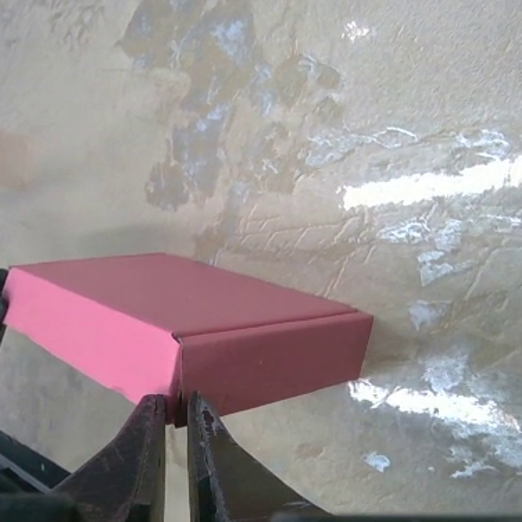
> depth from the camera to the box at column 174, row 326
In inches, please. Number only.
5.9
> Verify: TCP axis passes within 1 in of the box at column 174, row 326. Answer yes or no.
yes
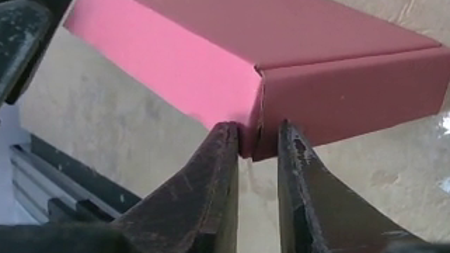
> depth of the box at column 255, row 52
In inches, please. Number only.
6.0
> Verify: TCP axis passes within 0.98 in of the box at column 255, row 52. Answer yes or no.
yes
